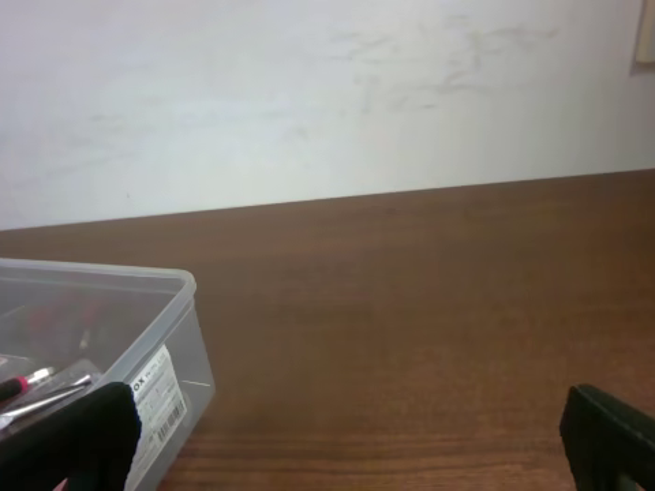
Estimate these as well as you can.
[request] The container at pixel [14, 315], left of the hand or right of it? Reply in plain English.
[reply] The side of the gripper that the container at pixel [14, 315] is on is the left.
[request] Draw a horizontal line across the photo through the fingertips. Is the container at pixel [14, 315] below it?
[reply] No.
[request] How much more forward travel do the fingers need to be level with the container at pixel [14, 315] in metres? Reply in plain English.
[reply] Along where the gripper points, the separation between its tips and the container at pixel [14, 315] is 0.228 meters.
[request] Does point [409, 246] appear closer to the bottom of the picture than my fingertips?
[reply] No.
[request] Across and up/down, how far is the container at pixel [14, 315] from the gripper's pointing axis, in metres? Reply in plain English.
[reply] Aligning the claw with the container at pixel [14, 315] in the gripper frame takes 0.274 meters left and 0.131 meters down.
